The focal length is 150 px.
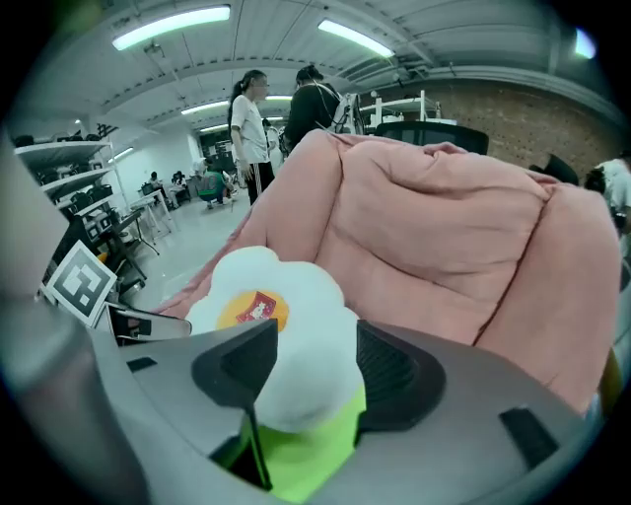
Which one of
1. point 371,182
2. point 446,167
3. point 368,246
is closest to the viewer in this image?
point 446,167

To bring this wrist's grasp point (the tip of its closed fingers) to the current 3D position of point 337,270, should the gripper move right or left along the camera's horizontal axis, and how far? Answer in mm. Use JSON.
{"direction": "right", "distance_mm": 49}

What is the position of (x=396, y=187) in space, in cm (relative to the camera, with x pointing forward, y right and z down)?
(21.4, 12.9, -10.0)

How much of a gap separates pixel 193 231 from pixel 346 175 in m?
2.567

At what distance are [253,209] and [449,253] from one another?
1.210 ft

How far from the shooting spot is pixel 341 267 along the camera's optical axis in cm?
29.8

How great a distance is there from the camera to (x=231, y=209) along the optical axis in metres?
2.543

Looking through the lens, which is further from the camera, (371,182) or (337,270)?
(337,270)

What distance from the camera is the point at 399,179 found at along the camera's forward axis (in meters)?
0.206

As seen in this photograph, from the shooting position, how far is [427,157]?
17.9cm

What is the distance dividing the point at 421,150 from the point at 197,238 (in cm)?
238.2

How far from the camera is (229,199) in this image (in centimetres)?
301.8

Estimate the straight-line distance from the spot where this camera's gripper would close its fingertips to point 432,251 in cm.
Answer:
20.2

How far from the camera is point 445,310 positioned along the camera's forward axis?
0.577 feet

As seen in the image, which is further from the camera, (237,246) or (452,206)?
(237,246)

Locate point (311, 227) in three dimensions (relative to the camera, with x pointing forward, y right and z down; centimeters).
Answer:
(31.4, -1.2, -4.7)

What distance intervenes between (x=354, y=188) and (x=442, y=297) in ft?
0.790

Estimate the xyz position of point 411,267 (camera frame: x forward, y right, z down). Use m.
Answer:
(0.224, 0.159, 0.031)

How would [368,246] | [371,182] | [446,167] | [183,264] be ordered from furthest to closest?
[183,264] → [368,246] → [371,182] → [446,167]

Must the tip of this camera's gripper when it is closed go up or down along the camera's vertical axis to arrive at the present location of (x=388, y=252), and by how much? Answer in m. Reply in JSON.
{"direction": "up", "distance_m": 0.049}

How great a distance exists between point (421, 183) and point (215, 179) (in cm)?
338.0

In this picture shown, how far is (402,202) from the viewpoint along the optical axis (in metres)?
0.208

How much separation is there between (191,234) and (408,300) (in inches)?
103.44

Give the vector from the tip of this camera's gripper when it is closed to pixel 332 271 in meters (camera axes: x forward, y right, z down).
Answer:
(0.198, 0.040, -0.007)

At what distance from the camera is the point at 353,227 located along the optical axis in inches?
11.12

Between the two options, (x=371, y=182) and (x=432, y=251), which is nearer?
(x=432, y=251)

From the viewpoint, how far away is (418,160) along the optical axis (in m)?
0.184
